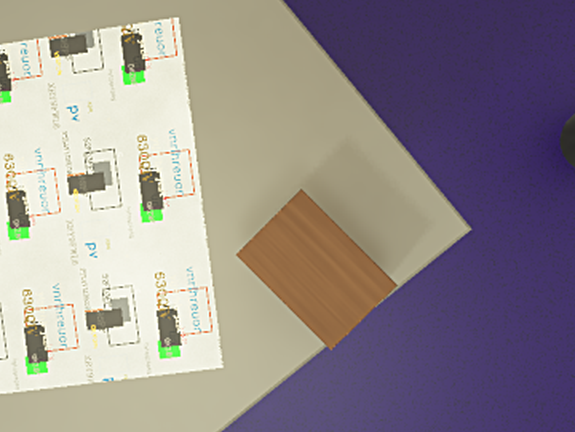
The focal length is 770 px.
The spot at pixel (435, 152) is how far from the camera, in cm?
Close to 114 cm.
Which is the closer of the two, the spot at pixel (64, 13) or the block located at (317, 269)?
The block located at (317, 269).
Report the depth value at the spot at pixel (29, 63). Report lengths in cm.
Estimated at 47 cm.
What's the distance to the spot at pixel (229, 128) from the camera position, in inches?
Approximately 18 in.
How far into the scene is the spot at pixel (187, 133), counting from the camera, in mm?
Somewhere near 467 mm.
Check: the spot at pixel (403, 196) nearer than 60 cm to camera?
Yes
